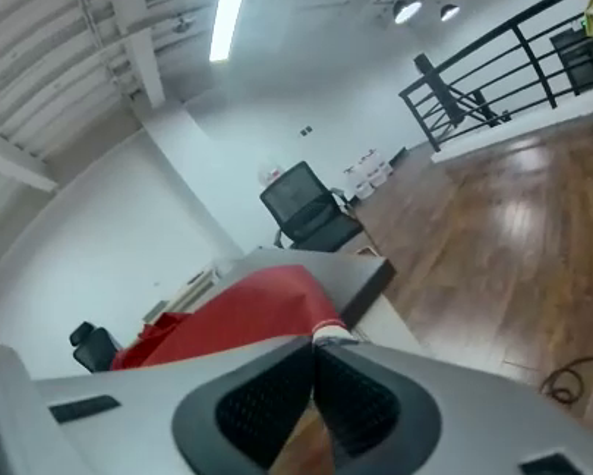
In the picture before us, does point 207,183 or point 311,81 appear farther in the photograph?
point 311,81

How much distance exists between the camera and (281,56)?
2905 millimetres

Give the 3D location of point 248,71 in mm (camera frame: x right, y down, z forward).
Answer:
(-747, -2424, 2735)

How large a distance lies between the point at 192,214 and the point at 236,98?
1.698 meters

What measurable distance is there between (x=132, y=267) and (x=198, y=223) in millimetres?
948

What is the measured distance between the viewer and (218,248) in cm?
266.1

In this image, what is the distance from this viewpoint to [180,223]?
8.197ft

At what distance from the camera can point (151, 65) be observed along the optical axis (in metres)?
1.542

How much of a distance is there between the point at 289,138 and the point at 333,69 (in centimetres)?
169.7

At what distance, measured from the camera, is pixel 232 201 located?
99.44 inches

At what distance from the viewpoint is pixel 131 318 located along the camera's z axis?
2260mm

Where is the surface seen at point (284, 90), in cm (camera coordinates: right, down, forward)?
(-20.4, -220.6, 292.9)

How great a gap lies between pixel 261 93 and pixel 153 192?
6.560ft

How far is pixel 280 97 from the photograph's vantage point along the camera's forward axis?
2909mm

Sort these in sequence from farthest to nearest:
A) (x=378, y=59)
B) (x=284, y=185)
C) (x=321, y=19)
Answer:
(x=378, y=59)
(x=321, y=19)
(x=284, y=185)

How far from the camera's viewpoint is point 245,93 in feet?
8.947

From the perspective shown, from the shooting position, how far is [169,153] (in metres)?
2.248

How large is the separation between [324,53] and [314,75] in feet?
2.116

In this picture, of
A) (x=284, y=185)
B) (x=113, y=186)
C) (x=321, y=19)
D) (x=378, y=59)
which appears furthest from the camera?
(x=378, y=59)

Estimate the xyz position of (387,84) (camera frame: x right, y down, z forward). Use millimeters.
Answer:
(1819, -3121, 3694)

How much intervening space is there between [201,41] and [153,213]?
214.7 centimetres

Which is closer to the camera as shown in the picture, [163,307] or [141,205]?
[163,307]
